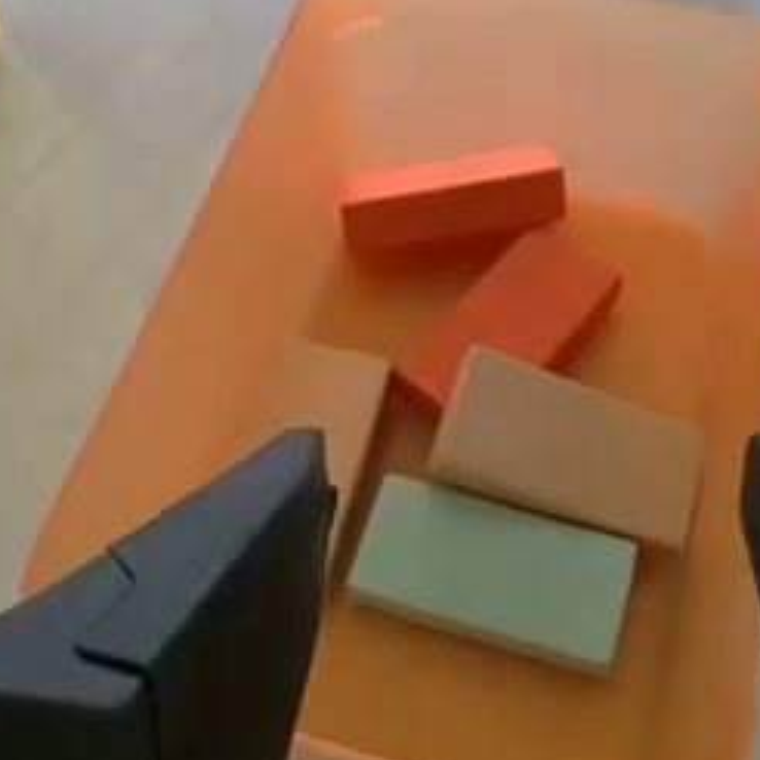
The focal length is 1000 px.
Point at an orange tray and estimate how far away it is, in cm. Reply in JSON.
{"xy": [440, 63], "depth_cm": 27.0}
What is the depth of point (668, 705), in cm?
22.0
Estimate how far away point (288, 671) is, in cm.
9.0
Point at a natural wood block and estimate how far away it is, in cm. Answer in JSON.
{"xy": [554, 449], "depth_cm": 23.4}
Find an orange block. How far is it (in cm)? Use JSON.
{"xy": [492, 193], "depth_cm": 26.4}
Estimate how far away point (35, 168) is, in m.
0.311
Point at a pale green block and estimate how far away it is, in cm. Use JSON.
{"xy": [514, 579], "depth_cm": 22.2}
